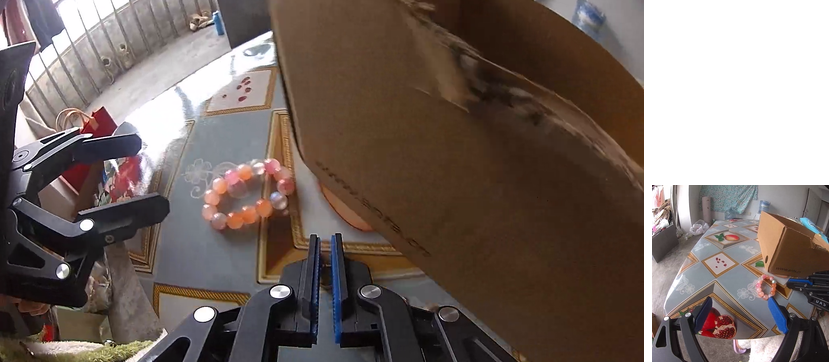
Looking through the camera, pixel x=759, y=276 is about 0.18 m away.
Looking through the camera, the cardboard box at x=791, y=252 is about 0.14 m away.
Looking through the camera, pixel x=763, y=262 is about 0.21 m away.
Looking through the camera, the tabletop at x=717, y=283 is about 0.16 m away.
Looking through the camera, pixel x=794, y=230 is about 0.10 m away.
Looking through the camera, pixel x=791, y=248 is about 0.13 m away.
